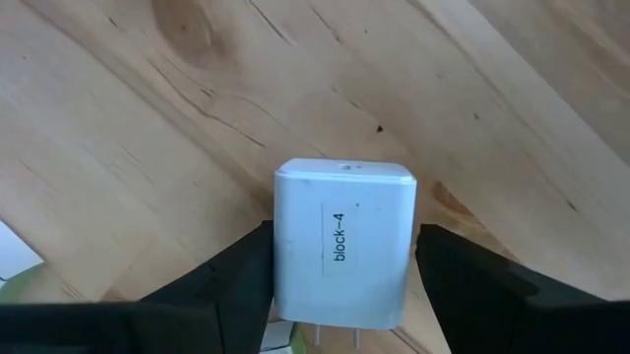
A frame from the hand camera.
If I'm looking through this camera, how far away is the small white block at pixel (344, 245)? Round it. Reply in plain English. From where the picture was taken, the small white block at pixel (344, 245) is about 3 in away.
